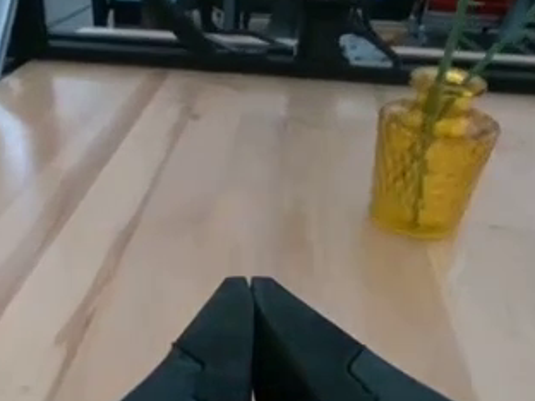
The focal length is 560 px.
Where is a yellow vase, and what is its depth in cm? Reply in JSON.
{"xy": [427, 167], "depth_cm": 33.9}
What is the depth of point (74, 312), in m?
0.294
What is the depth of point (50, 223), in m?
0.368
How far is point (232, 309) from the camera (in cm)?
8.9
